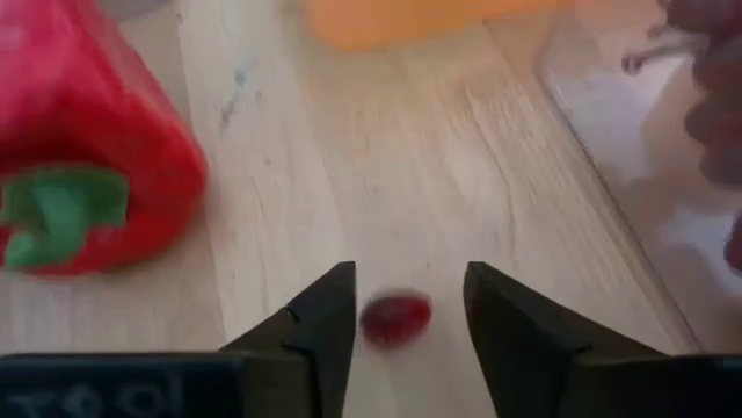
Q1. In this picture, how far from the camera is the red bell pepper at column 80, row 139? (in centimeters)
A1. about 8.6 centimeters

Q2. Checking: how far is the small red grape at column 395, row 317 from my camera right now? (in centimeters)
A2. about 11.9 centimeters

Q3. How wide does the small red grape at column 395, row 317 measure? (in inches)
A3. about 0.9 inches

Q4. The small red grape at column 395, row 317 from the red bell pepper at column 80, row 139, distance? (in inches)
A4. about 3.8 inches

